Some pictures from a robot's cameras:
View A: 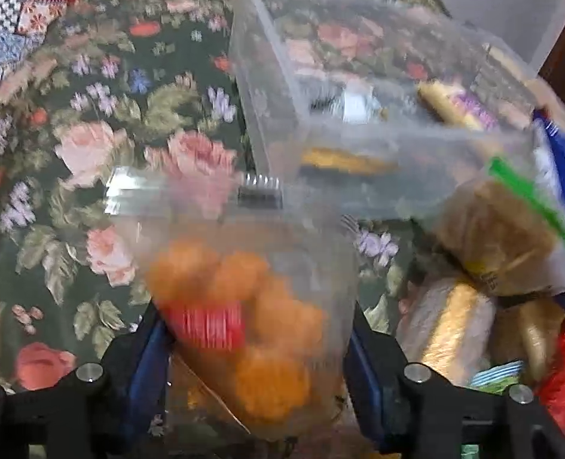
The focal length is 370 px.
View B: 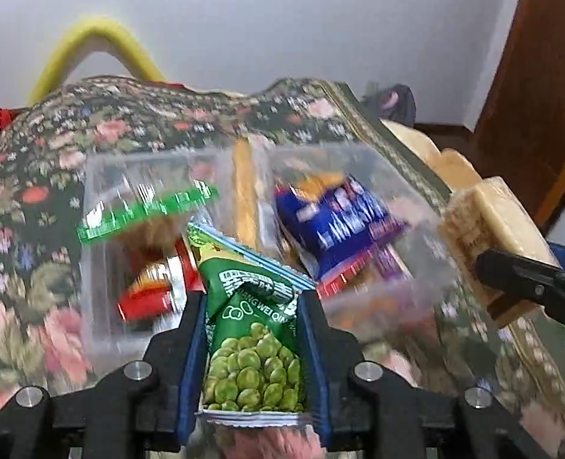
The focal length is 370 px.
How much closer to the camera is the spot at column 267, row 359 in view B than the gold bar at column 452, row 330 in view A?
1.4 inches.
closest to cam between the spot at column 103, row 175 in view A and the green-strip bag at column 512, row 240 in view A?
The green-strip bag at column 512, row 240 in view A.
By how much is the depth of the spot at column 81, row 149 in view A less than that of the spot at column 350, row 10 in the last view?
46.9 inches.
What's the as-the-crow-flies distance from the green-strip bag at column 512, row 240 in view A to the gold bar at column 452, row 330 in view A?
1.7 inches.
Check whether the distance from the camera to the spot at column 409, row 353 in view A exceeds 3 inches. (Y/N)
Y.
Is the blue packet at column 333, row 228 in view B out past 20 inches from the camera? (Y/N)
N.
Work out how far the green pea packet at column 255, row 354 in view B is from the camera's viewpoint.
3.7 inches.
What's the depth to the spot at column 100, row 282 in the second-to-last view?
6.0 inches.
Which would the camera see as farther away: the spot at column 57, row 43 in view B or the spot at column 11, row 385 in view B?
The spot at column 57, row 43 in view B.
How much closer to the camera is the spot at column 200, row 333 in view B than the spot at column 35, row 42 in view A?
18.2 inches.
